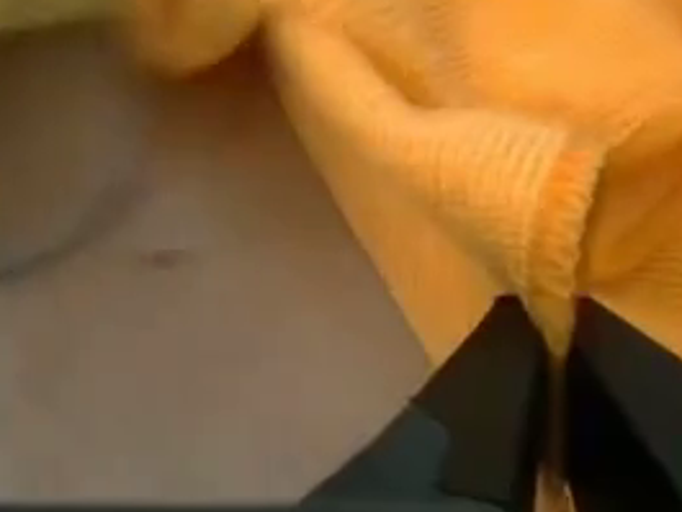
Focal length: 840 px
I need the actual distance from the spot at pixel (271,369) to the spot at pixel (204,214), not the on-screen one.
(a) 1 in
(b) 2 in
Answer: a
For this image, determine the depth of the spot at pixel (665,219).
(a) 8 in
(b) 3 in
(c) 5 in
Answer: c
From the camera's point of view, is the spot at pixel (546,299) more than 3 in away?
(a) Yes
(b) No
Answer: a
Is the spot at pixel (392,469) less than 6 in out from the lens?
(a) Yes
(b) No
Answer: a
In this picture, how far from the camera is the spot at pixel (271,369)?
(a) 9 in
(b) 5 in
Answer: b
